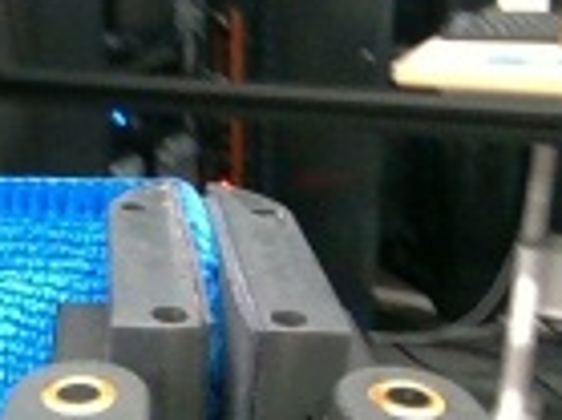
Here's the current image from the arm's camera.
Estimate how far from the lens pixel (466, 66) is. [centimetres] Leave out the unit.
112.7
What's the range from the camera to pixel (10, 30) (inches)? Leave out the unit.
56.4
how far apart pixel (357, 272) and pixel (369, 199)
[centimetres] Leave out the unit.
14.4
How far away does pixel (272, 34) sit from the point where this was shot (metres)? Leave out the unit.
1.941
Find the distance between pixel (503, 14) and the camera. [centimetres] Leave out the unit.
139.2
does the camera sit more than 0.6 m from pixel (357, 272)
Yes
